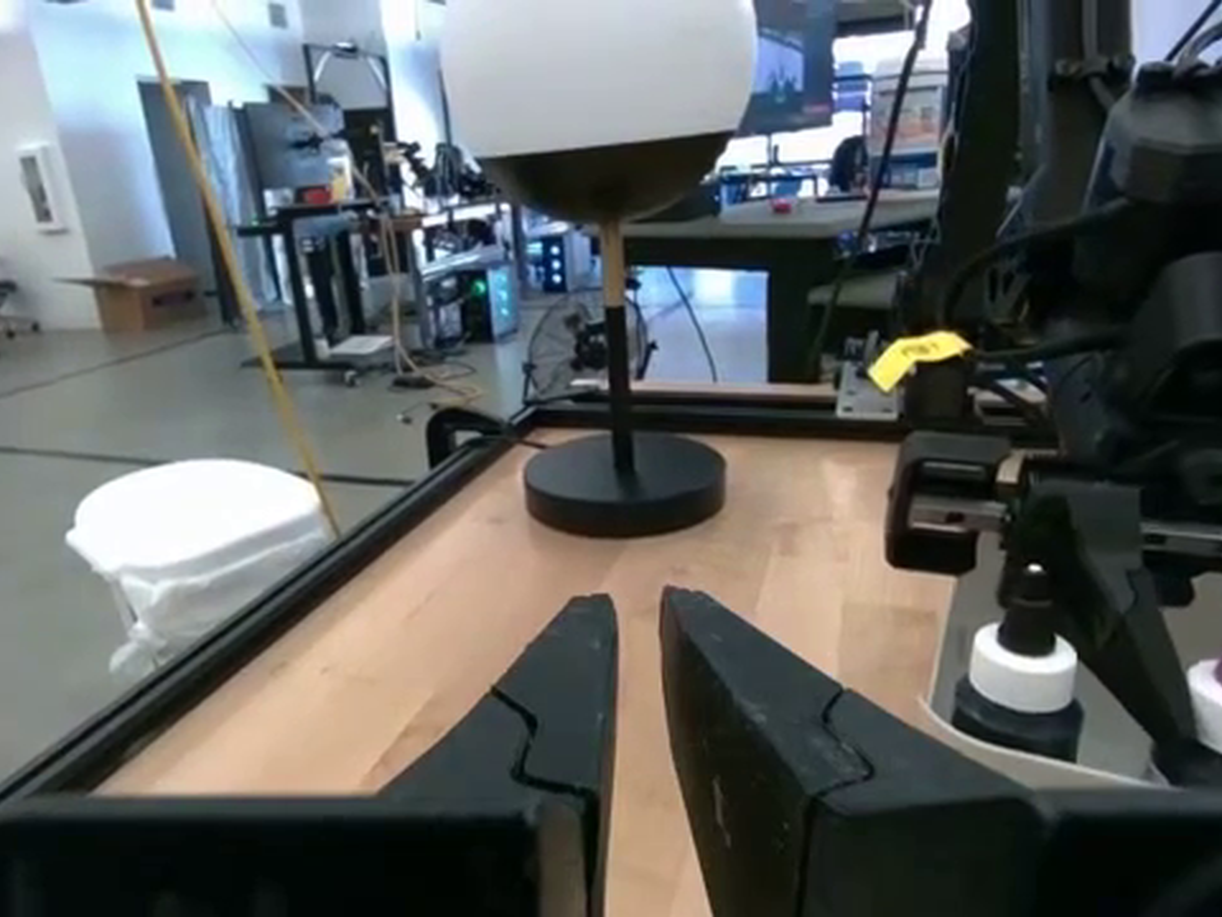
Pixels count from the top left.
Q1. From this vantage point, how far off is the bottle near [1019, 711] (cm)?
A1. 26.9 cm

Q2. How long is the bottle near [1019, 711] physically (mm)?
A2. 57 mm

